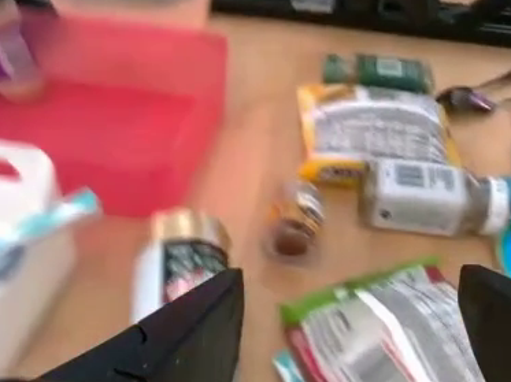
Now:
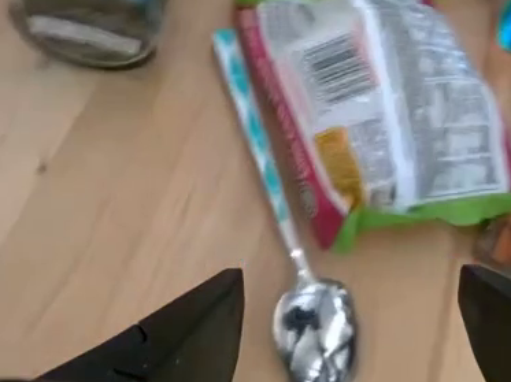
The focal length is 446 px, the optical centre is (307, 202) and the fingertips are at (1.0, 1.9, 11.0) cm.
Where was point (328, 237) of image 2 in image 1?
out of view
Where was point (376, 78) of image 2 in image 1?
[411, 376]
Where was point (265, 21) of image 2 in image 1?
[311, 336]
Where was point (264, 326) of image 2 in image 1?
out of view
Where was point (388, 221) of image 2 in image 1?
out of view
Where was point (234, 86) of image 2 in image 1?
out of view
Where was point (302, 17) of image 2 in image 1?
[339, 325]
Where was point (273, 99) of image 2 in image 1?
out of view
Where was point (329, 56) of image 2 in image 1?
[370, 365]
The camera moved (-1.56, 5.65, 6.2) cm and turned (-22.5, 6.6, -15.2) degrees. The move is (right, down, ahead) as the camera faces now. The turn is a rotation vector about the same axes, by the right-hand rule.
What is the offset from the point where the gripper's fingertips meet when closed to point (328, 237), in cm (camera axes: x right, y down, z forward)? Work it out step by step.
Same point in image 1: out of view, so can't triangulate
Depth ≈ 18.7 cm
Right of the camera = (x - centre x) × depth / focal length = (328 - 307) × 18.7 / 446 = 0.9 cm
Down from the camera = (y - centre y) × depth / focal length = (237 - 202) × 18.7 / 446 = 1.5 cm
Offset = (right, down, depth) - fingertips = (0.9, 1.5, 18.7) - (1.0, 1.9, 11.0) = (-0.1, -0.4, 7.7) cm
Is that point where the fingertips would close? no
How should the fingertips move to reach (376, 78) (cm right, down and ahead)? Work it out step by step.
Same point in image 1: (411, 376)
Lens distortion: small
With the camera's turn undone = (411, 376) rotated by (22.5, -6.6, 15.2) degrees = (330, 206)
Parallax in y = 206 - 78 = 128 px
Pixels from centre = 206 - 202 = 4 px
Depth = (focal length × move down - pixels from centre × move ahead) / parallax = (446 × 5.65 - 4 × 6.2) / 128 = (2519.9 - 24.8) / 128 = 2495.1 / 128 = 19.5 cm
Right of the camera = (x - centre x) × depth / focal length = (376 - 307) × 19.5 / 446 = 3.0 cm
Down from the camera = (y - centre y) × depth / focal length = (78 - 202) × 19.5 / 446 = -5.4 cm
Offset = (right, down, depth) - fingertips = (3.0, -5.4, 19.5) - (1.0, 1.9, 11.0) = (2.0, -7.3, 8.5) cm
Is that point where the fingertips would close? no
